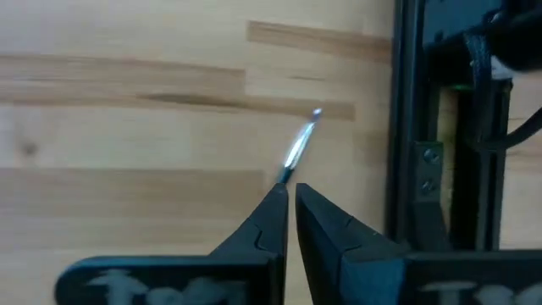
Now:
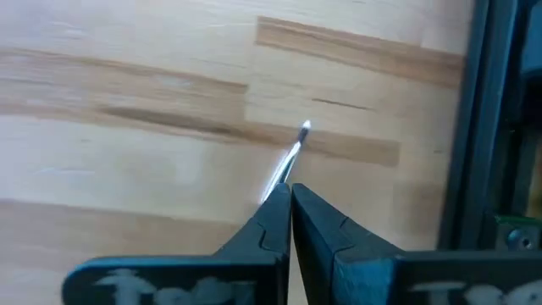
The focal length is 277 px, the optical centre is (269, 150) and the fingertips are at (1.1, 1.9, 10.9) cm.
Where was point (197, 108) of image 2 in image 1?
[210, 89]
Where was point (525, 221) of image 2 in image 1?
[435, 144]
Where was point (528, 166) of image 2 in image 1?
[435, 107]
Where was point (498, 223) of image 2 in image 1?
[417, 146]
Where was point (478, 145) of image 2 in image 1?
[404, 99]
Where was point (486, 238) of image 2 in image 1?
[412, 159]
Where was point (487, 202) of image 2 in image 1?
[411, 135]
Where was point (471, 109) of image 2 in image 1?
[398, 76]
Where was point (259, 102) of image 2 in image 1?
[254, 82]
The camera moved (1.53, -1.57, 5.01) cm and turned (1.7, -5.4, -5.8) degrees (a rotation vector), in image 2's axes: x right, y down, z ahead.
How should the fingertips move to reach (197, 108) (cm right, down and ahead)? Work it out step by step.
Same point in image 1: (210, 89)
Lens distortion: small
Without the rotation = (210, 89) rotated by (-1.7, 5.4, 5.8) degrees = (243, 94)
Parallax in x = 243 - 197 = 46 px
Pixels from centre = 243 - 269 = -26 px
Depth = (focal length * move right - pixels from centre * move ahead) / parallax = (277 * 1.53 - (-26) * 5.01) / 46 = (423.81 - (-130.26)) / 46 = 554.07 / 46 = 12.0 cm
Right of the camera = (x - centre x) * depth / focal length = (197 - 269) * 12.0 / 277 = -3.1 cm
Down from the camera = (y - centre y) * depth / focal length = (108 - 150) * 12.0 / 277 = -1.8 cm
Offset = (right, down, depth) - fingertips = (-3.1, -1.8, 12.0) - (1.1, 1.9, 10.9) = (-4.2, -3.7, 1.1) cm
Between the fingers? no
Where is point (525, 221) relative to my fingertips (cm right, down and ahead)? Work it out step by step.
Same point in image 1: (435, 144)
Lens distortion: small
Without the rotation = (435, 144) rotated by (-1.7, 5.4, 5.8) degrees = (472, 171)
Parallax in x = 472 - 525 = -53 px
Pixels from centre = 472 - 269 = 203 px
Depth = (focal length * move right - pixels from centre * move ahead) / parallax = (277 * 1.53 - 203 * 5.01) / (-53) = (423.81 - 1017.03) / (-53) = -593.22 / (-53) = 11.2 cm
Right of the camera: about 10.5 cm
Down from the camera: about 2.9 cm
Offset = (right, down, depth) - fingertips = (10.5, 2.9, 11.2) - (1.1, 1.9, 10.9) = (9.4, 1.0, 0.3) cm
Between the fingers? no
